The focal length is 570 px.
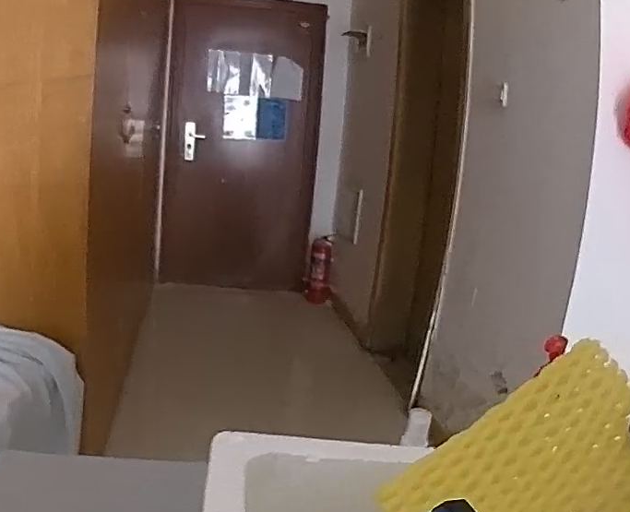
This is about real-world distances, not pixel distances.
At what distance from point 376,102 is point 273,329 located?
1.438 metres

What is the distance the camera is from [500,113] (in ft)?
6.187

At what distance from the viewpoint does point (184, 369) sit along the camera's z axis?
252.0cm

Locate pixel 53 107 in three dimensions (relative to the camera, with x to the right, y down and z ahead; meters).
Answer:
(-0.595, -0.370, 1.213)

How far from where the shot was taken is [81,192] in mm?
1268

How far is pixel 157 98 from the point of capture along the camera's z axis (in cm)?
307.3

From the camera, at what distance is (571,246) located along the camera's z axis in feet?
4.841

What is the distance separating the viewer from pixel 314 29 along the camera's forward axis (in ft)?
12.249

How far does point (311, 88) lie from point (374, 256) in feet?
4.527

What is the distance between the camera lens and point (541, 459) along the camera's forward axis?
189 mm

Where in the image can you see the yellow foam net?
(534, 464)

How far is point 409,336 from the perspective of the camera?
9.637ft

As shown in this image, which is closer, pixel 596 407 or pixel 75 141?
pixel 596 407

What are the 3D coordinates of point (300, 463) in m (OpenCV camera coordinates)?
(-0.005, 0.106, 0.279)

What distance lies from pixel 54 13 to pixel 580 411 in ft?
4.436

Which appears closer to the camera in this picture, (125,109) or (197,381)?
(125,109)

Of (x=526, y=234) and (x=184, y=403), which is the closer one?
(x=526, y=234)

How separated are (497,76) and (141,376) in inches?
75.18
